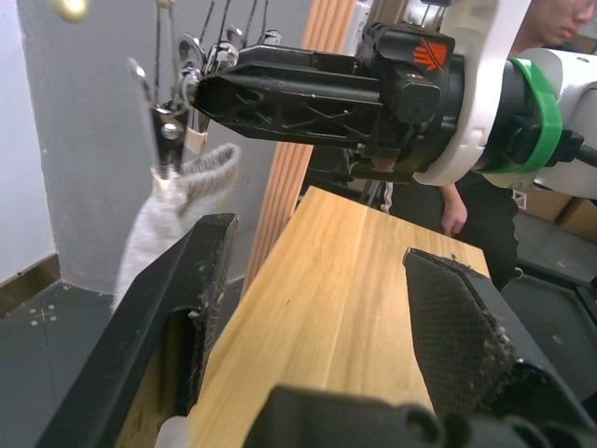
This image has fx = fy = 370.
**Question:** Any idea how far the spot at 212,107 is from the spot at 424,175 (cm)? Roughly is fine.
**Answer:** 8 cm

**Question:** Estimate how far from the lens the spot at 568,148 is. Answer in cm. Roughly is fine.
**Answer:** 13 cm

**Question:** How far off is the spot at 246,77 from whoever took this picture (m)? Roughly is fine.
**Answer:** 0.11 m

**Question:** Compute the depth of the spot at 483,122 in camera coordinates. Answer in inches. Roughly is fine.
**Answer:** 5 in

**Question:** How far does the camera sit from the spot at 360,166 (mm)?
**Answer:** 135 mm

